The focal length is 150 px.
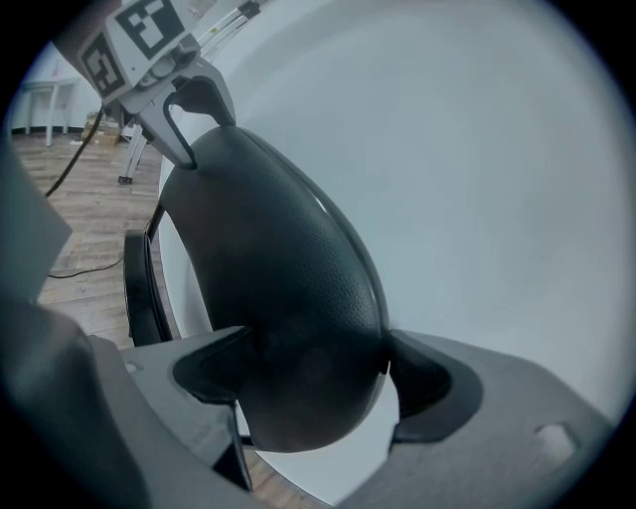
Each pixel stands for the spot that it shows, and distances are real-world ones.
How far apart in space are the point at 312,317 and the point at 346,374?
0.05 meters

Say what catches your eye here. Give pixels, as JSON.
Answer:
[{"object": "backrest", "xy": [268, 239]}]

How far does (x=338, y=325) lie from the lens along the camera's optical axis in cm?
8.8

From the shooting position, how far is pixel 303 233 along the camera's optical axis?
97mm

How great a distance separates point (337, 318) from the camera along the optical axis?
89 millimetres

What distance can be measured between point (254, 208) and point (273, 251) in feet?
0.12

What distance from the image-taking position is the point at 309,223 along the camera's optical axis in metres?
0.10

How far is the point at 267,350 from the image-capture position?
0.10 meters

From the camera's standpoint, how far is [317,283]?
94 millimetres

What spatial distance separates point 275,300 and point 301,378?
0.208 ft

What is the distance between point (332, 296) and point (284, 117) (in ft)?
0.70

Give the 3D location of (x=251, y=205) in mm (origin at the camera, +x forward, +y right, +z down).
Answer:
(107, -52, -38)

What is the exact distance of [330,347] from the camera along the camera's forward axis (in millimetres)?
88

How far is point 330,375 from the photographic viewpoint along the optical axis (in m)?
0.09

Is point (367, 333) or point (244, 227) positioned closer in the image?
point (367, 333)

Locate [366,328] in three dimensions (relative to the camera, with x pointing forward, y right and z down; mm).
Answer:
(84, 28, 45)
